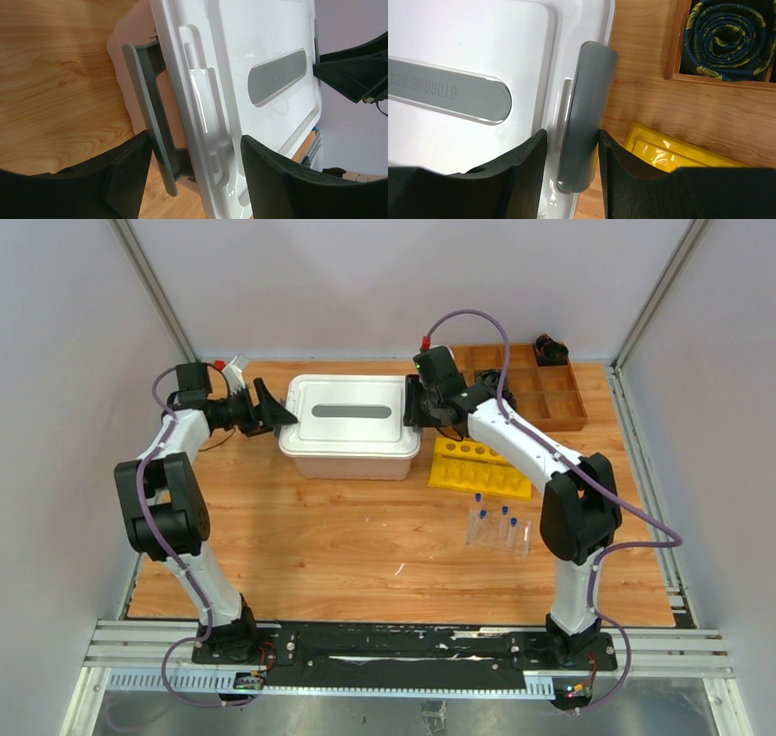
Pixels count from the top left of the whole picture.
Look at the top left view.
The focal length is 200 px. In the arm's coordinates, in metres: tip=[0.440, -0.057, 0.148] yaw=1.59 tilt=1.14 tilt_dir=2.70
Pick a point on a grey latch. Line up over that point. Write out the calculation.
Grey latch: at (144, 105)
Going straight down, the gripper lands at: (196, 136)
Offset right in the image ≈ -0.046 m
Offset up in the image ≈ 0.019 m
Image right, in the arm's axes = (cos(yaw), sin(yaw)) = (cos(1.59), sin(1.59)) = (-0.019, 1.000)
Image up, in the arm's axes = (-sin(yaw), cos(yaw)) = (-1.000, -0.019)
Move = offset right · image right + offset up · image up = -0.046 · (-0.019, 1.000) + 0.019 · (-1.000, -0.019) = (-0.018, -0.046) m
Target = tip + move = (0.440, -0.057) + (-0.018, -0.046) = (0.422, -0.103) m
Length of the move = √((-0.018)² + (-0.046)²) = 0.049 m
Lined up to begin with (within 0.02 m)? 0.049 ≥ 0.02, so no
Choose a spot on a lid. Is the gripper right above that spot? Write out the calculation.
Lid: at (256, 41)
Going straight down, the gripper lands at: (196, 136)
Offset right in the image ≈ 0.046 m
Offset up in the image ≈ 0.081 m
Image right, in the arm's axes = (cos(yaw), sin(yaw)) = (cos(1.59), sin(1.59)) = (-0.019, 1.000)
Image up, in the arm's axes = (-sin(yaw), cos(yaw)) = (-1.000, -0.019)
Move = offset right · image right + offset up · image up = 0.046 · (-0.019, 1.000) + 0.081 · (-1.000, -0.019) = (-0.082, 0.044) m
Target = tip + move = (0.440, -0.057) + (-0.082, 0.044) = (0.358, -0.013) m
Length of the move = √((-0.082)² + 0.044²) = 0.093 m
Lined up (within 0.02 m)? 0.093 ≥ 0.02, so no
